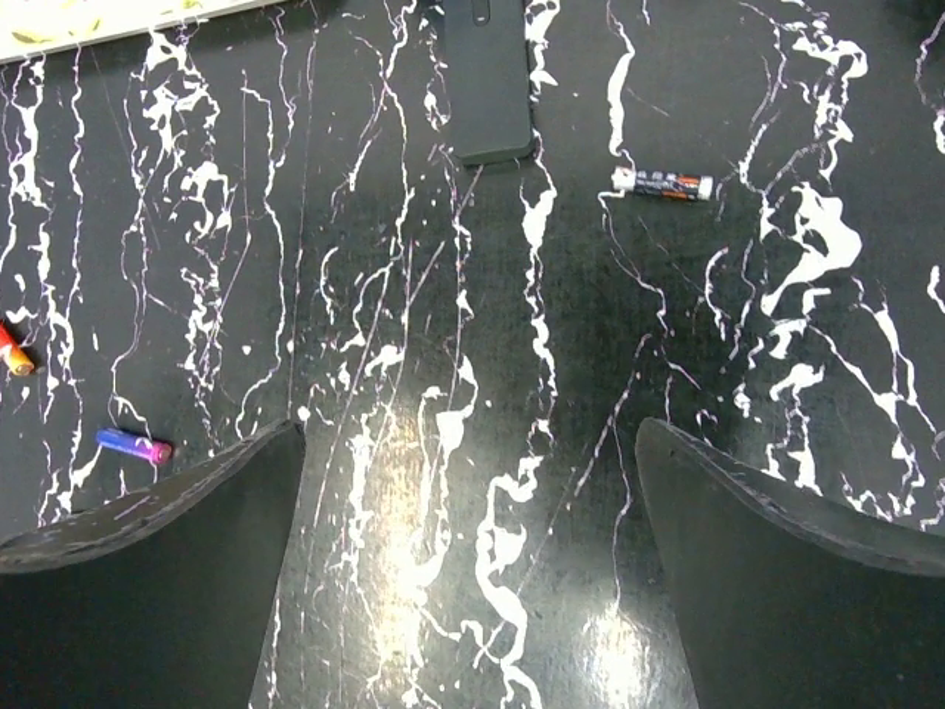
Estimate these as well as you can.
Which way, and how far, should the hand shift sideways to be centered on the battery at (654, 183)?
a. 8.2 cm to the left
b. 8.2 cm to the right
b. 8.2 cm to the right
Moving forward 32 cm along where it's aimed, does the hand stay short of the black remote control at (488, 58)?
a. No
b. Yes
a. No
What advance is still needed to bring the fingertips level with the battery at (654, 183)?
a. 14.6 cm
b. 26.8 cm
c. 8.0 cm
a. 14.6 cm
